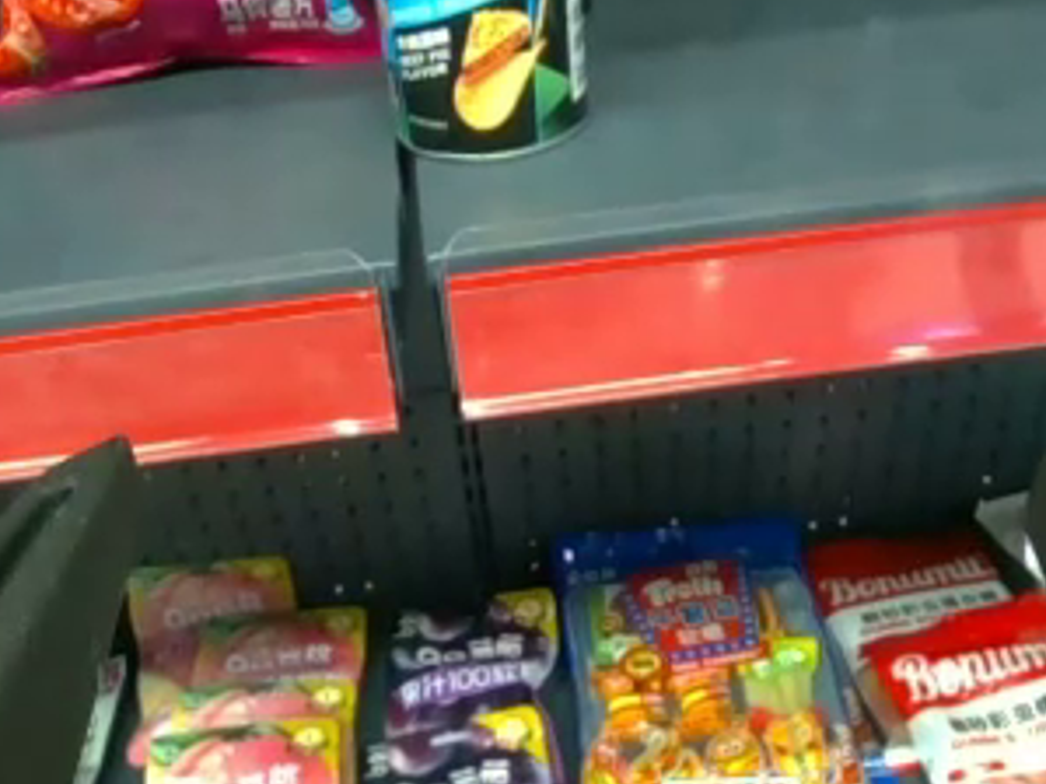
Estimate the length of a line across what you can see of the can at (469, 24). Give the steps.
Physical size ≈ 6.5 cm
Opposite edges: (383, 24), (585, 24)
Apparent size = 585 − 383 = 202 px
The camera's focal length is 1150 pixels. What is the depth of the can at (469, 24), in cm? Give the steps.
Depth = focal length × physical size / apparent size = 1150 × 6.5 / 202 = 37.0 cm
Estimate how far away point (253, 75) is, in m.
0.46
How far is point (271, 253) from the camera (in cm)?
33.5
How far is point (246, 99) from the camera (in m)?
0.44
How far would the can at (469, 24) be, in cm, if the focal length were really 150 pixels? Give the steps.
Depth = focal length × physical size / apparent size = 150 × 6.5 / 202 = 4.8 cm
